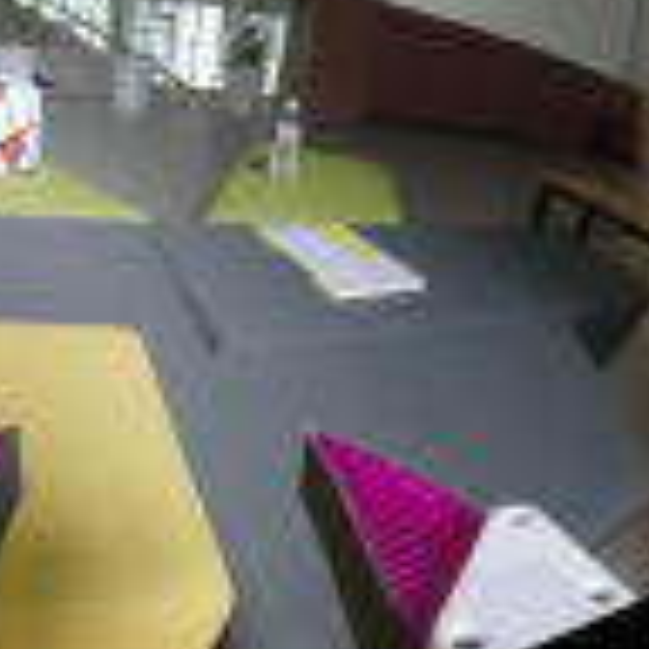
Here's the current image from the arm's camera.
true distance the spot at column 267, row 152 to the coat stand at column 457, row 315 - not in frame
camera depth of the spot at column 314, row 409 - 0.76 metres
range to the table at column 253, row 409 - 0.73 metres
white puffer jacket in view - no
